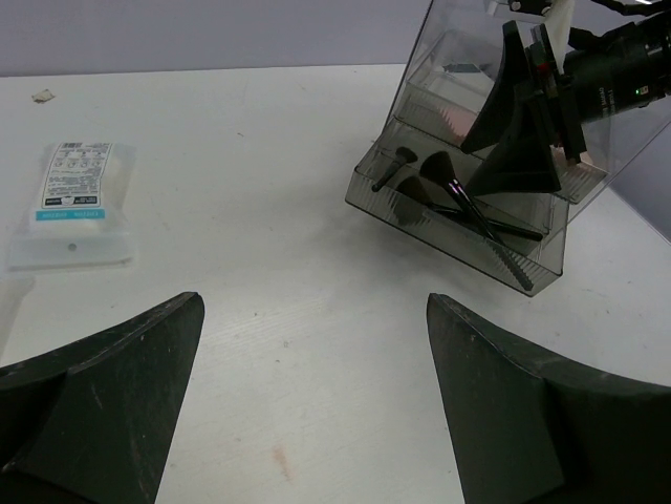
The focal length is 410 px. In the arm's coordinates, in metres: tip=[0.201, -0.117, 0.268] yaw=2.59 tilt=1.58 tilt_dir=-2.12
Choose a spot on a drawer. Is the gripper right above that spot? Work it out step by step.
Drawer: pixel (419, 227)
Spot straight below the gripper: (251, 468)
Error right in the image ≈ 0.150 m
Error up in the image ≈ 0.238 m
Image right, in the arm's axes = (cos(yaw), sin(yaw)) = (cos(2.59), sin(2.59)) = (-0.852, 0.524)
Image up, in the arm's axes = (-sin(yaw), cos(yaw)) = (-0.524, -0.852)
Move = error right × image right + error up × image up = 0.150 × (-0.852, 0.524) + 0.238 × (-0.524, -0.852) = (-0.253, -0.124) m
Target = tip + move = (0.201, -0.117) + (-0.253, -0.124) = (-0.052, -0.241) m
Distance to move = √((-0.253)² + (-0.124)²) = 0.282 m
Lined up (within 0.02 m)? 0.282 ≥ 0.02, so no
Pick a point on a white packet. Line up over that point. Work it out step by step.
White packet: pixel (73, 194)
Spot straight below the gripper: (251, 468)
Error right in the image ≈ -0.215 m
Error up in the image ≈ 0.232 m
Image right, in the arm's axes = (cos(yaw), sin(yaw)) = (cos(2.59), sin(2.59)) = (-0.852, 0.524)
Image up, in the arm's axes = (-sin(yaw), cos(yaw)) = (-0.524, -0.852)
Move = error right × image right + error up × image up = -0.215 × (-0.852, 0.524) + 0.232 × (-0.524, -0.852) = (0.062, -0.310) m
Target = tip + move = (0.201, -0.117) + (0.062, -0.310) = (0.263, -0.427) m
Distance to move = √(0.062² + (-0.310)²) = 0.316 m
Lined up already (within 0.02 m)? 0.316 ≥ 0.02, so no
